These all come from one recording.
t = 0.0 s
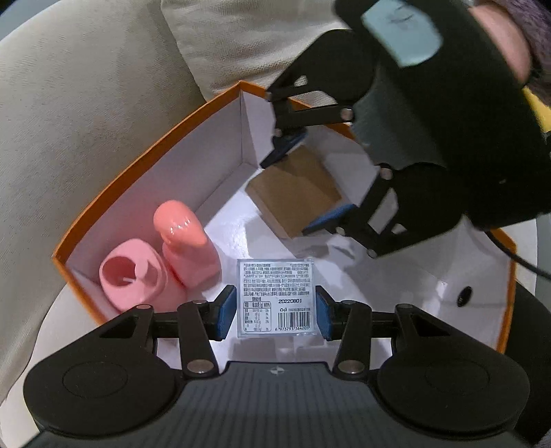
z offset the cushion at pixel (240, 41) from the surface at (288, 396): 17 centimeters
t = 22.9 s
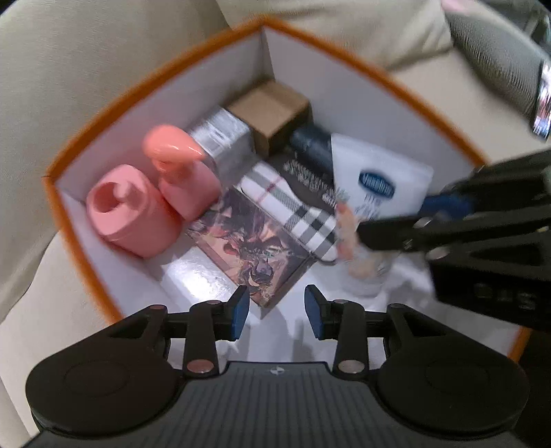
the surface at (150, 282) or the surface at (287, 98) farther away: the surface at (287, 98)
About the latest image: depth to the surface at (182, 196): 20 centimeters
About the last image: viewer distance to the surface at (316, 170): 24 centimeters
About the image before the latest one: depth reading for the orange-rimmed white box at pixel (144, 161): 16 centimeters
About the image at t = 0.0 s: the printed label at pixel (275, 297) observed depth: 13 centimeters
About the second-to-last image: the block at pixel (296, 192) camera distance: 20 centimeters
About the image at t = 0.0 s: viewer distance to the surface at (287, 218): 19 centimeters
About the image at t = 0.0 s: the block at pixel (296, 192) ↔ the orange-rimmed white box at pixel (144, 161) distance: 12 centimeters
